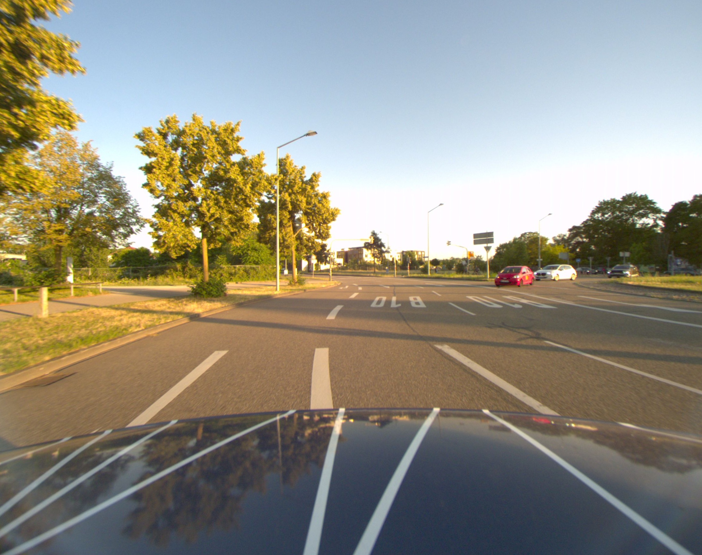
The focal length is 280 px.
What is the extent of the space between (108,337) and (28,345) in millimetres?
1416

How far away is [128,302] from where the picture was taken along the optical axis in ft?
41.5

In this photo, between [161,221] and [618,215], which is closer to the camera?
[161,221]

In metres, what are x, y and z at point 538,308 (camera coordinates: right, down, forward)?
(6.85, 1.10, 10.54)

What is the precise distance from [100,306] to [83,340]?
6.97 m

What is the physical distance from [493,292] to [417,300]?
6.06m

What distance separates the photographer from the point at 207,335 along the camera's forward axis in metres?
7.17

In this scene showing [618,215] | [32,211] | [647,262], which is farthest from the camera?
[618,215]

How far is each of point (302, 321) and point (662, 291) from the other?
1773 cm

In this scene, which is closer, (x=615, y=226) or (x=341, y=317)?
(x=341, y=317)

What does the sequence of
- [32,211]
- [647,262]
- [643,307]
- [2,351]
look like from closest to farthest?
[2,351]
[643,307]
[32,211]
[647,262]

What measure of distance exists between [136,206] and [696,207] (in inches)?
3330

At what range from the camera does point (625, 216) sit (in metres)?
73.2

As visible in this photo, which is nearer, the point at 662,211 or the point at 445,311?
the point at 445,311

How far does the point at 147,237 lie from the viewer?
10310 millimetres

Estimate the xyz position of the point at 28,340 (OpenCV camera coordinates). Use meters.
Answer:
(-7.64, 1.48, 6.41)

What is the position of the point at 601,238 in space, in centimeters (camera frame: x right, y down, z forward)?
(6527, -1015, 7502)

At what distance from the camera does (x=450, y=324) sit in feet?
25.6

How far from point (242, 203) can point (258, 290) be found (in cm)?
836

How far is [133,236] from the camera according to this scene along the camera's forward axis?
1604cm

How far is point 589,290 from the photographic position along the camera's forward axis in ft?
54.9

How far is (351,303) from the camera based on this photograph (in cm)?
1282

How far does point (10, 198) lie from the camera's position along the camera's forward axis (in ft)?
19.6
